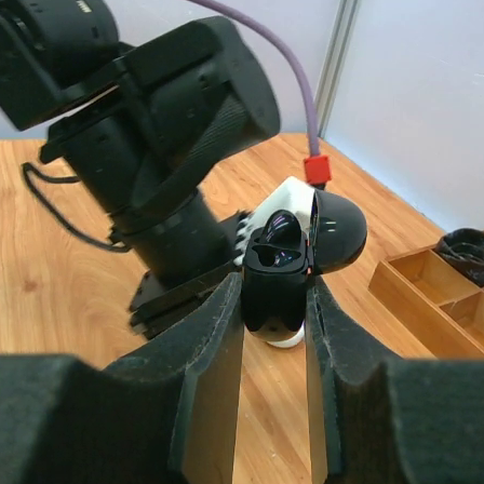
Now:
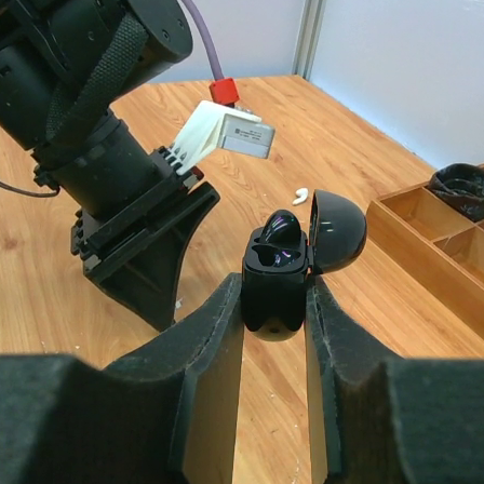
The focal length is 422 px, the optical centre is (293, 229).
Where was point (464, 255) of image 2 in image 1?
[469, 319]
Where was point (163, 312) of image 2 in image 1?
hidden
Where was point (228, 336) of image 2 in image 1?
on the gripper
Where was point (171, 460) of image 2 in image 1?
on the gripper
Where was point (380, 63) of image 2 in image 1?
[392, 127]
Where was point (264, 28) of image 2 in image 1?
[283, 89]
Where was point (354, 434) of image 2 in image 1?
on the gripper
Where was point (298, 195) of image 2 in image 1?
hidden
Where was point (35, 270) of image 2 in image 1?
[51, 313]
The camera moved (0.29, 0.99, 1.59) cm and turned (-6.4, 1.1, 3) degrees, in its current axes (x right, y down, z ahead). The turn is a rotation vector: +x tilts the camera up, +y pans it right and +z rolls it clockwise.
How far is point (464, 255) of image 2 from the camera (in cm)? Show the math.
Match in image 1: (469, 319)
Lens distortion: small
Corrected for the turn = (469, 319) rotated by (6.4, -1.1, -3) degrees = (460, 261)
Shift in y = 261 - 255 = 6 px, too small to triangulate
Estimated depth: about 50.2 cm
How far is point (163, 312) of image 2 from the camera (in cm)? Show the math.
Match in image 1: hidden, so can't triangulate
Estimated depth: about 31.9 cm
